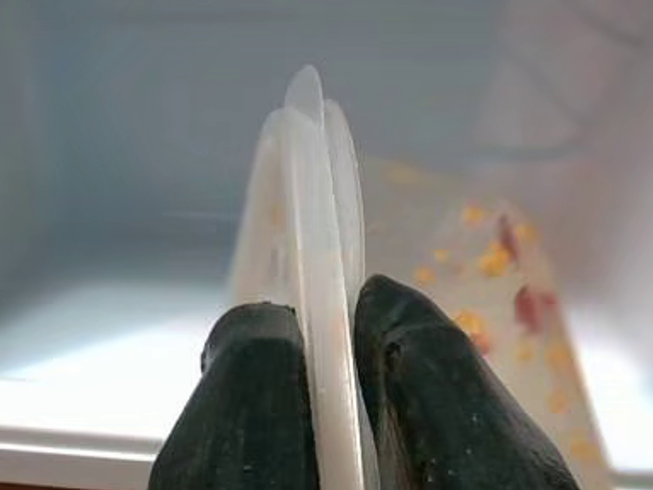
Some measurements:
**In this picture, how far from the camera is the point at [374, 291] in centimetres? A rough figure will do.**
9 centimeters

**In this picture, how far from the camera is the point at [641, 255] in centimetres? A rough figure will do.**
31 centimeters

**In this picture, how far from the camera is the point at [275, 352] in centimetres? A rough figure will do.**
7 centimeters

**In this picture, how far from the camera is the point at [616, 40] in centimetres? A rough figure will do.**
34 centimeters

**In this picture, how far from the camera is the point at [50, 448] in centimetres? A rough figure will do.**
27 centimeters

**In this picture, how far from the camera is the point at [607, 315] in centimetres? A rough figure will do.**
33 centimeters

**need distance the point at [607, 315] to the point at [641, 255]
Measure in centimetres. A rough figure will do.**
4 centimeters

